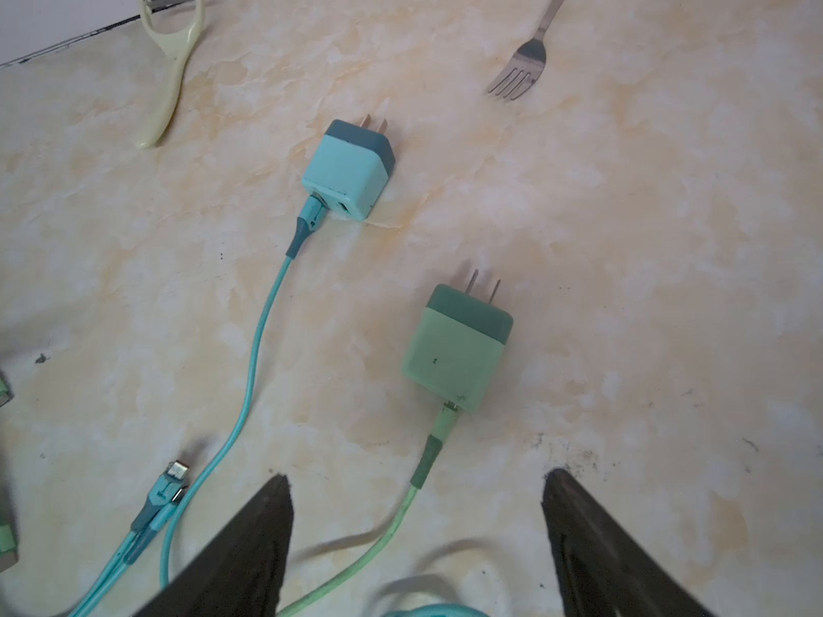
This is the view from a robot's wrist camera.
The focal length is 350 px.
Which direction should the loose blue plug @ column 165, row 489 be nudged, left or right, to bring it sideways toward the fork @ column 517, row 69 in the picture?

right

If the fork @ column 517, row 69 were moved across to the opposite side of the gripper, which way would it go in the image, left or right?

left

Rotating the picture 90 degrees counterclockwise, which would sit farther right, the loose blue plug @ column 165, row 489 or the loose green plug @ column 458, row 347?

the loose blue plug

If rows were numbered upward starting from the bottom edge, which of the loose blue plug @ column 165, row 489 or the peeler @ column 167, row 69 would be in a lower-numbered row?

the loose blue plug

Which arrow key, right or left, moves a cursor on this image from the loose green plug @ column 458, row 347 toward the loose blue plug @ column 165, row 489?

left

From the camera's view, which side of the peeler @ column 167, row 69 should you push, left or right, to slide it toward the loose green plug @ column 458, row 347?

left

